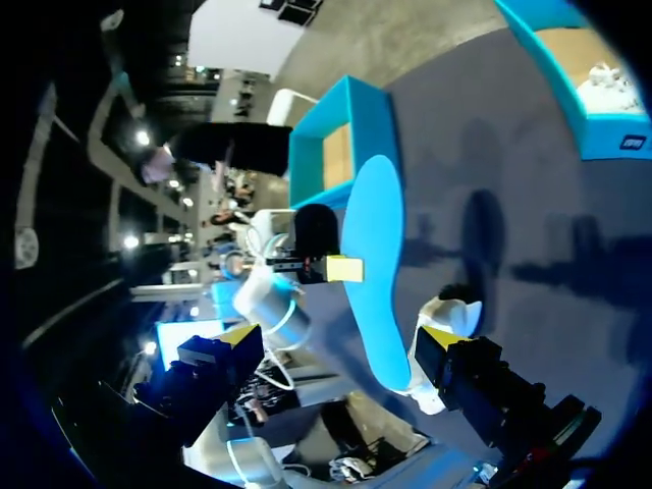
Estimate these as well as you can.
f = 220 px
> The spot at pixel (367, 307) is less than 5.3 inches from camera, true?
No
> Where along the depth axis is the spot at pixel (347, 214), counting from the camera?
Around 23.4 centimetres
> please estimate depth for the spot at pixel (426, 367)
Around 9.7 centimetres
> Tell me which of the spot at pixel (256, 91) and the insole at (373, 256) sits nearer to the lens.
The insole at (373, 256)
